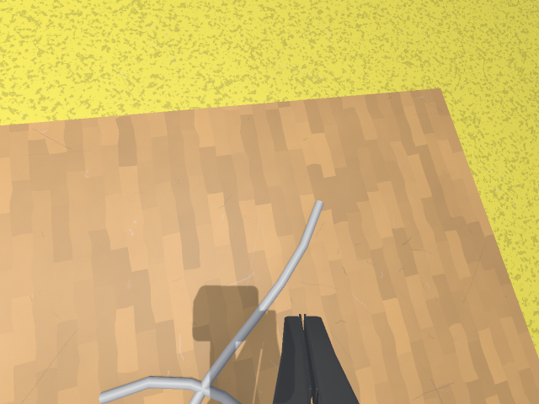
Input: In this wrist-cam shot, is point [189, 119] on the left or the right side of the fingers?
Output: I'd say left.
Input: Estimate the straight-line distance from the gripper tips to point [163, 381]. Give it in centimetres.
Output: Roughly 13.5 cm.
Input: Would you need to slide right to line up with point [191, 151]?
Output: No.
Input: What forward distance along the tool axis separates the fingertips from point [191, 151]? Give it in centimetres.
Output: Around 15.2 cm forward.
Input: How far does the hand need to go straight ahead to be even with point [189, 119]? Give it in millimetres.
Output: 164 mm more.
